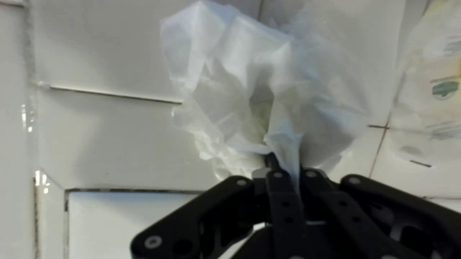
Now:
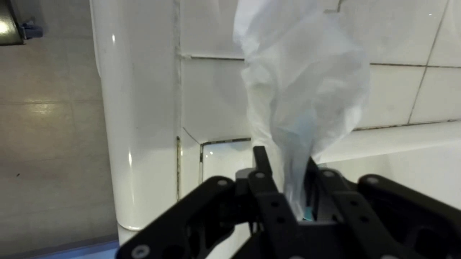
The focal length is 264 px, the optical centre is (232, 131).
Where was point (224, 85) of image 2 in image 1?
[97, 123]
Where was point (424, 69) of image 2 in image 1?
[383, 131]
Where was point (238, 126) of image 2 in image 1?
[118, 173]
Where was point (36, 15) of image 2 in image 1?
hidden
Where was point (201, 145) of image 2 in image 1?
[66, 191]
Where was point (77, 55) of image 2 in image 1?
hidden
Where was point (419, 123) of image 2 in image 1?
hidden
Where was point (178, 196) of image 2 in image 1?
[37, 248]
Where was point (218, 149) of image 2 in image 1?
[89, 198]
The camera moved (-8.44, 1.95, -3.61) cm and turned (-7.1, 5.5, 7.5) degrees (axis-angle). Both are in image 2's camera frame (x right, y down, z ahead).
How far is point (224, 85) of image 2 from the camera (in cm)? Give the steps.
Same point in image 1: (97, 123)
Lens distortion: small
Corrected for the turn = (97, 123) rotated by (7.1, -5.5, -7.5) degrees = (60, 109)
Parallax in x = 60 - 224 = -164 px
Pixels from centre = 60 - 232 = -172 px
Depth = (focal length * move right - pixels from centre * move ahead) / parallax = (264 * (-8.44) - (-172) * (-3.61)) / (-164) = (-2228.16 - 620.92) / (-164) = -2849.08 / (-164) = 17.4 cm
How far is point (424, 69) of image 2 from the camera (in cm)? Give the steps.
Same point in image 1: (383, 131)
Lens distortion: small
Corrected for the turn = (383, 131) rotated by (7.1, -5.5, -7.5) degrees = (349, 82)
Parallax in x = 349 - 424 = -75 px
Pixels from centre = 349 - 232 = 117 px
Depth = (focal length * move right - pixels from centre * move ahead) / parallax = (264 * (-8.44) - 117 * (-3.61)) / (-75) = (-2228.16 - (-422.37)) / (-75) = -1805.79 / (-75) = 24.1 cm
